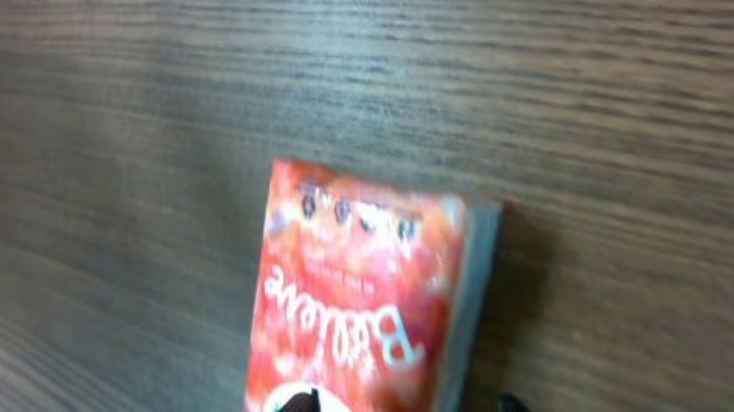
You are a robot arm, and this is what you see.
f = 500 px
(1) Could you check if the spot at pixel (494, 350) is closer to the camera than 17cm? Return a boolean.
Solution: true
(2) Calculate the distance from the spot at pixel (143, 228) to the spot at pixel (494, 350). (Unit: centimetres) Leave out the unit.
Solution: 13.2
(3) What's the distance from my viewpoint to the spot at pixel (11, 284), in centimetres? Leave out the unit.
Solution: 23.3
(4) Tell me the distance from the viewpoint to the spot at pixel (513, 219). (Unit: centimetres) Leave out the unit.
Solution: 11.8
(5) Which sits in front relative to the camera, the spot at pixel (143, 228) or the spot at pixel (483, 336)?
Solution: spot at pixel (483, 336)
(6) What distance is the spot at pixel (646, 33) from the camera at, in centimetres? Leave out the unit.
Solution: 10.3
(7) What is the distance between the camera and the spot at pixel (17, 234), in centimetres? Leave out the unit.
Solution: 22.9
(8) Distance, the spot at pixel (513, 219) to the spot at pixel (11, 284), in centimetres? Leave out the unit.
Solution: 22.7
